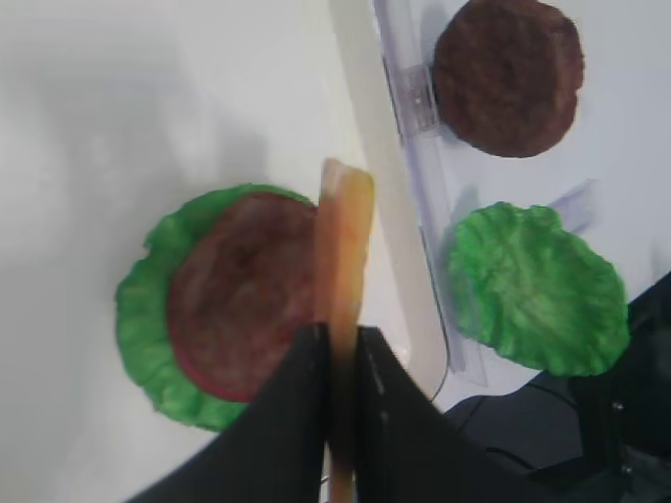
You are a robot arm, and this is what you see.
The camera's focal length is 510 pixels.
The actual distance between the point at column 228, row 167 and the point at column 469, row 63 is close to 14.2 cm.
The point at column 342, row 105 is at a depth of 28.1 cm.
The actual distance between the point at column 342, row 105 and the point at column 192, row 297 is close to 13.4 cm.
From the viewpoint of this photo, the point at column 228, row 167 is 25.5 cm away.
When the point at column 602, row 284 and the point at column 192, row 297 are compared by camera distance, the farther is the point at column 602, row 284.
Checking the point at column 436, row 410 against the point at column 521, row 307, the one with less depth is the point at column 436, row 410.
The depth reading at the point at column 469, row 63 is 28.2 cm.
